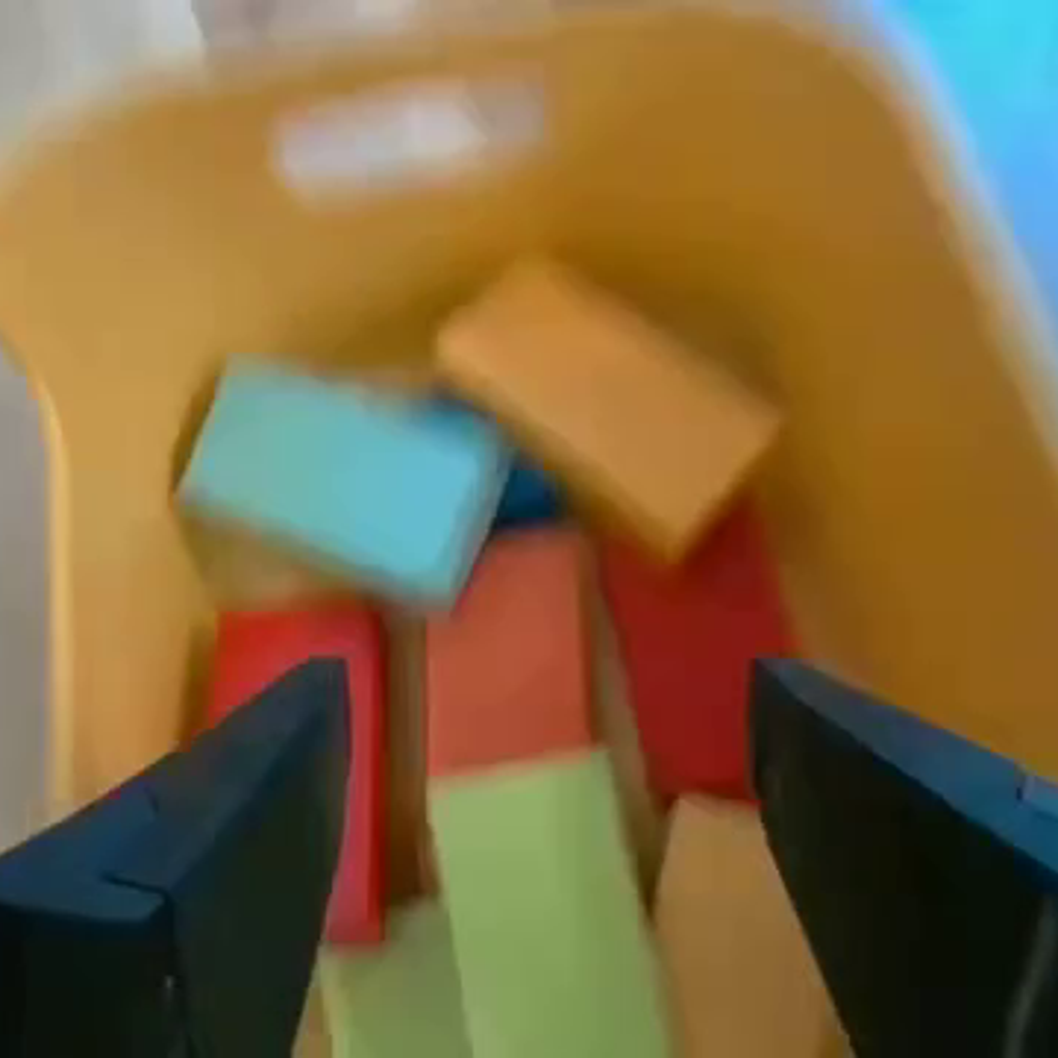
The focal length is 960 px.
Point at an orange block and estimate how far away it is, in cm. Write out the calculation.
Location: (630, 415)
Edge pixels: (479, 301), (731, 494)
Apparent size = √((731 - 479)² + (494 - 301)²) = 317 px
Physical size ≈ 5.9 cm
Depth = focal length · physical size / apparent size = 960 · 5.9 / 317 = 17.9 cm
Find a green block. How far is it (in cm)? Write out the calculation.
Location: (556, 968)
Edge pixels: (453, 936), (640, 899)
Apparent size = √((640 - 453)² + (936 - 899)²) = 191 px
Physical size ≈ 2.8 cm
Depth = focal length · physical size / apparent size = 960 · 2.8 / 191 = 14.1 cm
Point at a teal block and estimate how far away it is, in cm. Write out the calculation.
Location: (354, 480)
Edge pixels: (206, 424), (486, 529)
Apparent size = √((486 - 206)² + (529 - 424)²) = 299 px
Physical size ≈ 5.6 cm
Depth = focal length · physical size / apparent size = 960 · 5.6 / 299 = 18.0 cm
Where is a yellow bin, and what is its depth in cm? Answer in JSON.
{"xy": [263, 210], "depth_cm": 16.6}
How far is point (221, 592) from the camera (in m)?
0.187
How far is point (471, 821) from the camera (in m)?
0.143
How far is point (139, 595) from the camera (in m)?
0.168
